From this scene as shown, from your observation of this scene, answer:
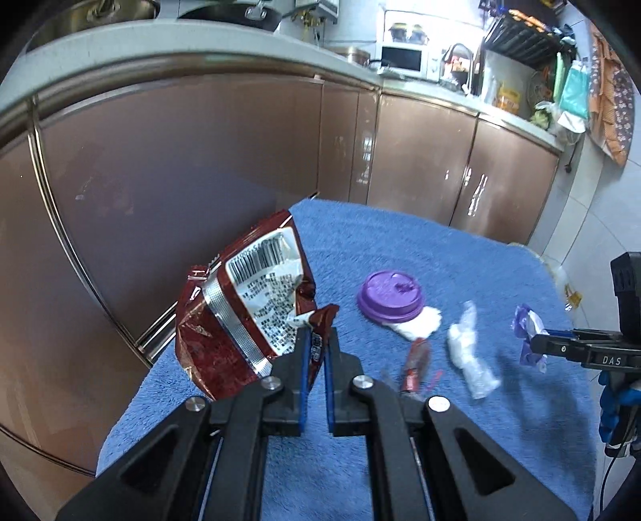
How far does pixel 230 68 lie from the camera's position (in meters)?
0.24

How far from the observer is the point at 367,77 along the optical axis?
2.161 ft

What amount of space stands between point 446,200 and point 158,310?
1.19m

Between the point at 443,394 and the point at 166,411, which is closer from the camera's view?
the point at 166,411

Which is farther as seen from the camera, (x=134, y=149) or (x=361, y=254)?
(x=361, y=254)

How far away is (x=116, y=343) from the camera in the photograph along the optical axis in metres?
0.23

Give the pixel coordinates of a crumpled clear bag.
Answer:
[468, 353]

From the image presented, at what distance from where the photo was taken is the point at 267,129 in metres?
0.38

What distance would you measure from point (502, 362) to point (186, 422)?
1.058 feet

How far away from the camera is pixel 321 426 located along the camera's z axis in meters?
0.18

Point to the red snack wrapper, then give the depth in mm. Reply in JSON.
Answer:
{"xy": [244, 308], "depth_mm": 120}

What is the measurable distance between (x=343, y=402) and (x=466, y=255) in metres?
0.41

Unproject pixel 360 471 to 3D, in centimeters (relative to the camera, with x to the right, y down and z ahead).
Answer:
(3.5, 16.4, 14.8)

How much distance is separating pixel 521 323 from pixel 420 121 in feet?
3.33

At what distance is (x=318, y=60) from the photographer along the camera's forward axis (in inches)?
15.45

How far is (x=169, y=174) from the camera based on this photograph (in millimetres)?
244

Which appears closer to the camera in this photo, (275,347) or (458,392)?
(275,347)

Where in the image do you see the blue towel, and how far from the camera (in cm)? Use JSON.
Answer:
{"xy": [400, 249], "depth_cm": 38.5}

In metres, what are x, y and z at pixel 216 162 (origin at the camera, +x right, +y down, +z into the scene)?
(-0.145, -0.154, 0.308)

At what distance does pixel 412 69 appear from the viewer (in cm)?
105.5
